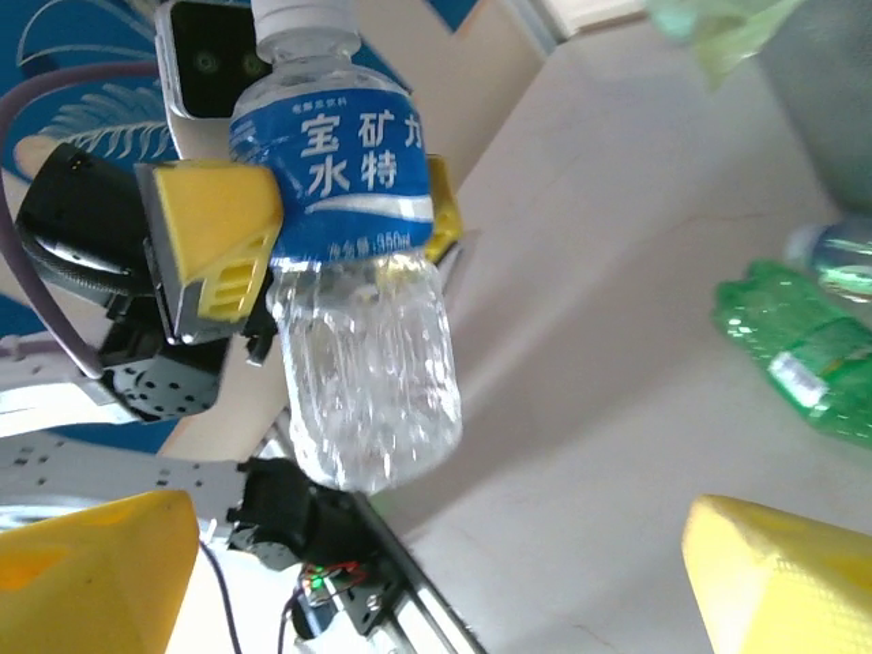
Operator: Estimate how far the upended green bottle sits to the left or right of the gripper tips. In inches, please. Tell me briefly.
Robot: Just about 8.5in to the right.
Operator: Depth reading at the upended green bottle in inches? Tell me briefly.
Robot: 12.1in, roughly.
